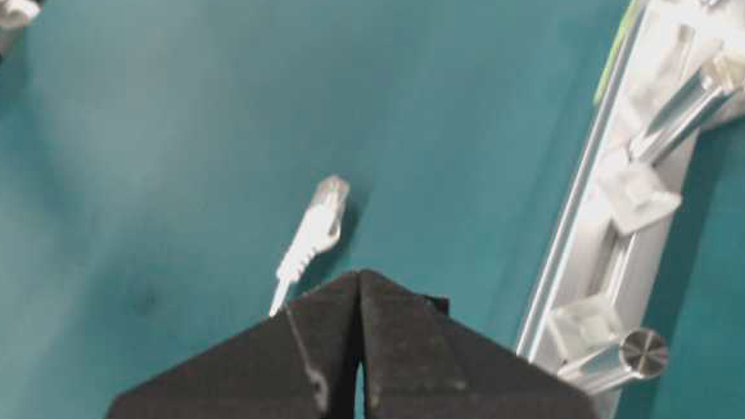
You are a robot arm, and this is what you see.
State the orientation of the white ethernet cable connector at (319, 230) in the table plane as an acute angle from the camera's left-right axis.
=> 67°
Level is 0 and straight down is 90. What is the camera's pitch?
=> 67°
